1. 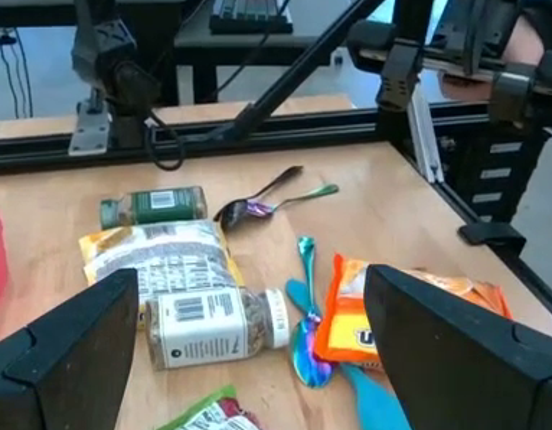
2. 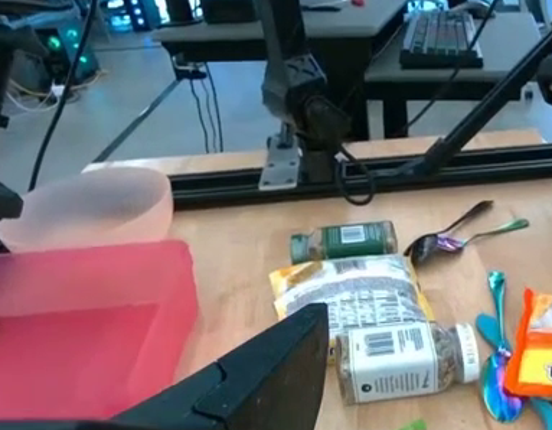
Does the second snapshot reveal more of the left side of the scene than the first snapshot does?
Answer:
yes
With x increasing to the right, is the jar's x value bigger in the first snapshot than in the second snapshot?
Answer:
no
